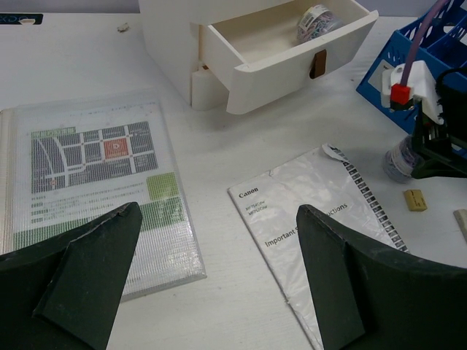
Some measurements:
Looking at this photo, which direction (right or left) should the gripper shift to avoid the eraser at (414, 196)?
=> Left.
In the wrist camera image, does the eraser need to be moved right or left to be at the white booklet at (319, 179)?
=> Left.
